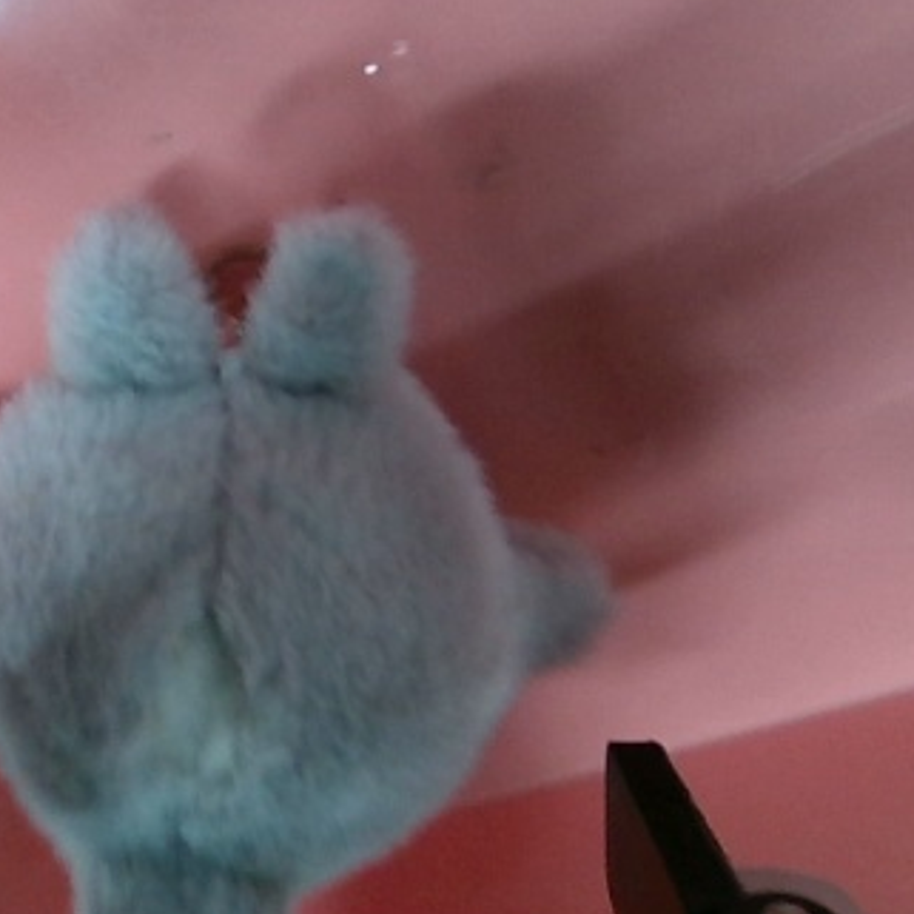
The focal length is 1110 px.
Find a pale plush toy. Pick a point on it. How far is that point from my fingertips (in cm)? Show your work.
Where the fingertips would meet: at (281, 764), depth: about 16.4 cm
Pale plush toy: at (243, 613), depth: about 14.1 cm
Forward = object depth - fingertip depth = 14.1 - 16.4 = -2.3 cm
Right of the fingertips: about -0.3 cm
Down from the fingertips: about -2.8 cm
Total distance = sqrt(forward^2 + right^2 + down^2) = sqrt((-2.3)^2 + (-0.3)^2 + (-2.8)^2) = 3.6 cm
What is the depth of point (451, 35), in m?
0.16
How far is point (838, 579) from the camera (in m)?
0.20
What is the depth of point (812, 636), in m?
0.21
